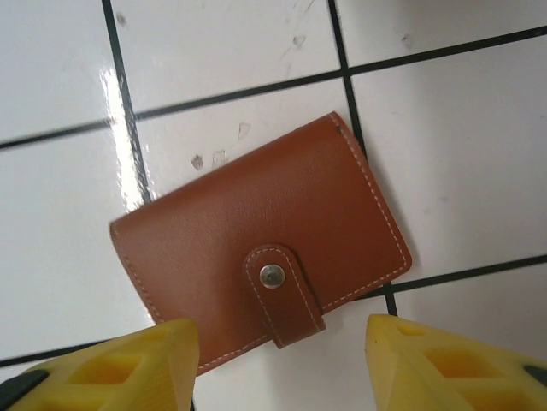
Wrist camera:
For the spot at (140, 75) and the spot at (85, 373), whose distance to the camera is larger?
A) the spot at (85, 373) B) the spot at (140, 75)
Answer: B
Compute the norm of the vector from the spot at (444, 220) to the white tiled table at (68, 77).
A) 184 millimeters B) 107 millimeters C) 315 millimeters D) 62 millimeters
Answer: A
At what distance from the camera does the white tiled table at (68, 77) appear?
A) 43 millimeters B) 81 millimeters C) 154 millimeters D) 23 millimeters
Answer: C
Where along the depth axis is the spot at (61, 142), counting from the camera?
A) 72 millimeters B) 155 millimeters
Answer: B
